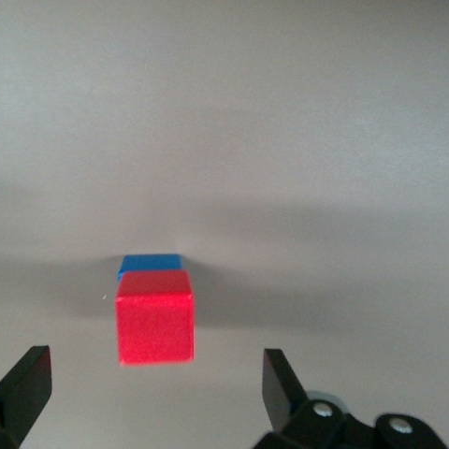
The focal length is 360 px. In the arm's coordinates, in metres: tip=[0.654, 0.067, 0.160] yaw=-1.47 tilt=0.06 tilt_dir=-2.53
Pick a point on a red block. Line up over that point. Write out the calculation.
Red block: pixel (155, 317)
Spot straight below the gripper: (163, 301)
Gap right in the image ≈ -0.005 m
Gap up in the image ≈ -0.011 m
Image right, in the arm's axes = (cos(yaw), sin(yaw)) = (cos(-1.47), sin(-1.47)) = (0.101, -0.995)
Image up, in the arm's axes = (-sin(yaw), cos(yaw)) = (0.995, 0.101)
Move = gap right × image right + gap up × image up = -0.005 × (0.101, -0.995) + (-0.011) × (0.995, 0.101) = (-0.011, 0.004) m
New position = tip + move = (0.654, 0.067) + (-0.011, 0.004) = (0.643, 0.071) m
Distance to move = √((-0.011)² + 0.004²) = 0.012 m
Already lined up (within 0.02 m)? 0.012 < 0.02, so yes
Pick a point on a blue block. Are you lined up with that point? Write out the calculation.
Blue block: pixel (150, 263)
Spot straight below the gripper: (163, 301)
Gap right in the image ≈ -0.012 m
Gap up in the image ≈ 0.007 m
Image right, in the arm's axes = (cos(yaw), sin(yaw)) = (cos(-1.47), sin(-1.47)) = (0.101, -0.995)
Image up, in the arm's axes = (-sin(yaw), cos(yaw)) = (0.995, 0.101)
Move = gap right × image right + gap up × image up = -0.012 × (0.101, -0.995) + 0.007 × (0.995, 0.101) = (0.006, 0.013) m
New position = tip + move = (0.654, 0.067) + (0.006, 0.013) = (0.660, 0.080) m
Distance to move = √(0.006² + 0.013²) = 0.014 m
Lined up (within 0.02 m)? 0.014 < 0.02, so yes
